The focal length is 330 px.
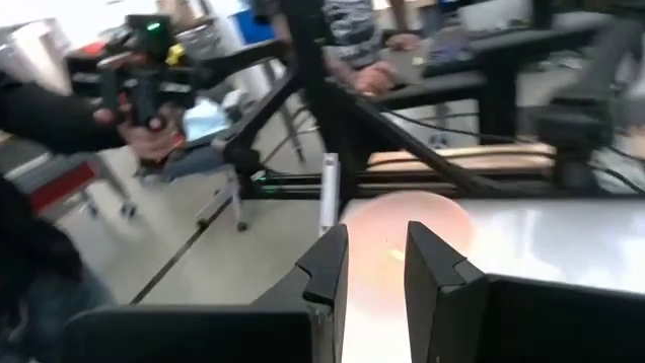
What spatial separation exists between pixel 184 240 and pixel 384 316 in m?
1.85

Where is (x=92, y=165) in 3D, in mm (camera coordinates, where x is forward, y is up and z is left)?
(2206, 107, 1562)

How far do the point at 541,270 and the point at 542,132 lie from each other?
0.661ft

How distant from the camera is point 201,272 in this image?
1749mm

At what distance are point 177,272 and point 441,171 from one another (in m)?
1.69

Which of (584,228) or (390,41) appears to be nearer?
(584,228)

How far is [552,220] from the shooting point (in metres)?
0.45

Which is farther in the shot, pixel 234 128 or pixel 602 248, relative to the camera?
pixel 234 128

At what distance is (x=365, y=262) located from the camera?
18.77 inches

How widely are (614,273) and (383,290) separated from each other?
25.8 cm

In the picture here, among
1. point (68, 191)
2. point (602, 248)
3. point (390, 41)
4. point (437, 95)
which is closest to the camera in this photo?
point (602, 248)

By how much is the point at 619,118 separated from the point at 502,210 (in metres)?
0.19

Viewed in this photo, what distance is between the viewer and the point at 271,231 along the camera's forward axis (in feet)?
6.23

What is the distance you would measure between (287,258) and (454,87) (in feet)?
3.74

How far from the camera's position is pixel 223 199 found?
233.2 centimetres

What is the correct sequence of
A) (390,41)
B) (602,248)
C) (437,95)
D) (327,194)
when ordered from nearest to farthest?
(602,248) < (327,194) < (437,95) < (390,41)

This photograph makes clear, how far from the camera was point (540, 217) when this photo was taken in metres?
0.46

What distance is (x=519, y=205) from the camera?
0.49 m

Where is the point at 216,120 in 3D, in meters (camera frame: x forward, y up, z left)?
(1.941, 0.364, 0.630)

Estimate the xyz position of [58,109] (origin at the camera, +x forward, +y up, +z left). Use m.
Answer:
(0.519, 0.116, 0.423)

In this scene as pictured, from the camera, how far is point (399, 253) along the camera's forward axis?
0.48m

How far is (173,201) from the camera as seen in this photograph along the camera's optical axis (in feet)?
8.37
